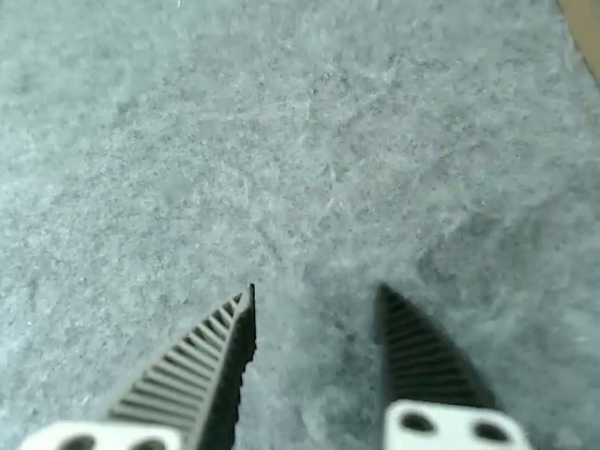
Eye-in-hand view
In this photo, of point column 349, row 279 and point column 129, row 133, the more distant one is point column 129, row 133.
From the camera's viewpoint, the closer of point column 531, row 234 and the cardboard box seen at column 586, row 22 is point column 531, row 234.
The estimated depth of point column 110, row 341 from the camera is 177 mm.
Of point column 129, row 127 and point column 414, row 240, the camera is closer to point column 414, row 240.
As the crow flies, point column 110, row 341 to the cardboard box seen at column 586, row 22 is 248 mm.
The distance between the camera and point column 186, row 170 comes out to 199 mm.
The Euclidean distance from point column 531, row 234 to point column 414, row 240 measures 43 mm.
